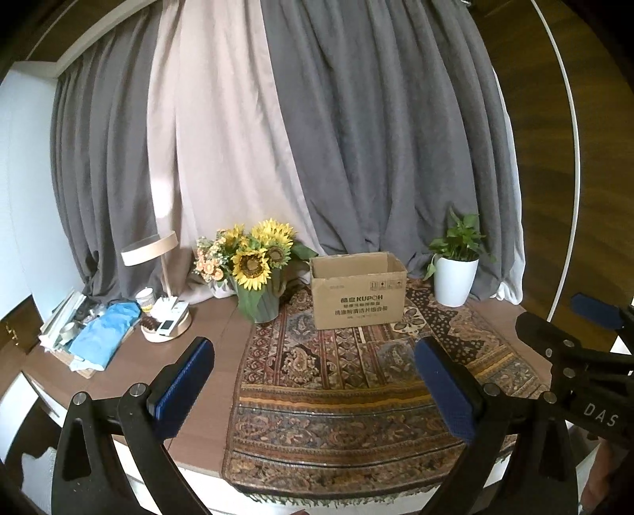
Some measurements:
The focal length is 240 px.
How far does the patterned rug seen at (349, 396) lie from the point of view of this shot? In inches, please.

~16.3in.

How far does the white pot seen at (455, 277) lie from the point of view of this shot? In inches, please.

~23.4in.

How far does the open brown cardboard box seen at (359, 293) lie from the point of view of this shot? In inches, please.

~22.3in.

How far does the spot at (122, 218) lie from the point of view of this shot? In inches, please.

~24.8in.

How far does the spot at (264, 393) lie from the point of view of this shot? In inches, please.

~17.1in.

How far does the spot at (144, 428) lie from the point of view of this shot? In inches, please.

~1.9in.

